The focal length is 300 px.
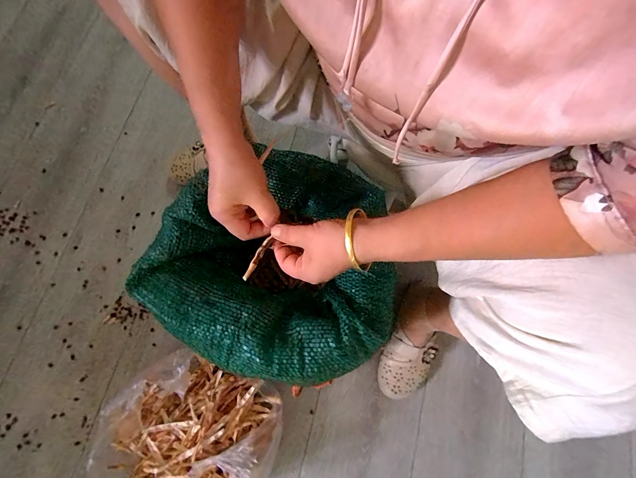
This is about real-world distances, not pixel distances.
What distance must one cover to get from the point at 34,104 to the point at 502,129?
3.358 feet

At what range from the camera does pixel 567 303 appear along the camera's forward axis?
22.8 cm

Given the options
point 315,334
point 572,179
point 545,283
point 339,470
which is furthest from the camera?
point 339,470

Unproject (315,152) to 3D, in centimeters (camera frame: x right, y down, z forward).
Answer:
(-0.5, -20.3, 70.5)

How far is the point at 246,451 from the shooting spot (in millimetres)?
410

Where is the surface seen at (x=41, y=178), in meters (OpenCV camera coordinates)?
(-0.648, -0.141, 0.701)

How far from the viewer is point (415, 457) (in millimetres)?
557

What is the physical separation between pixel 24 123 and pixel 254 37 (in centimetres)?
74.8

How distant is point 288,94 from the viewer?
1.324 ft

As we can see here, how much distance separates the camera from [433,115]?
0.205 m

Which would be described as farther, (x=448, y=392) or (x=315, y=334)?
(x=448, y=392)

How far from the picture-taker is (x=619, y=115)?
0.463ft

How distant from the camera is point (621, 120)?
141mm

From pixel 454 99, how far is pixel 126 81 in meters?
0.861

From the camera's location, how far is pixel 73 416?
0.569m

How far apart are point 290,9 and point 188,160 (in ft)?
1.678

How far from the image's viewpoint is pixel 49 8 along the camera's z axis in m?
0.851

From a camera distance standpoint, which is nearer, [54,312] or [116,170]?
[54,312]

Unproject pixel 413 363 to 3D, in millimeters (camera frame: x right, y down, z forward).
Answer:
(176, 230, 551)

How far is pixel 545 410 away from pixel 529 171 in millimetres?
204

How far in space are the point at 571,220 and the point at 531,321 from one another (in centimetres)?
9.0

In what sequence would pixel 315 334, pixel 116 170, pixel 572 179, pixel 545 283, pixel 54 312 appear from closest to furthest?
pixel 572 179 < pixel 545 283 < pixel 315 334 < pixel 54 312 < pixel 116 170

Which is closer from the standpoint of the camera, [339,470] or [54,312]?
[339,470]
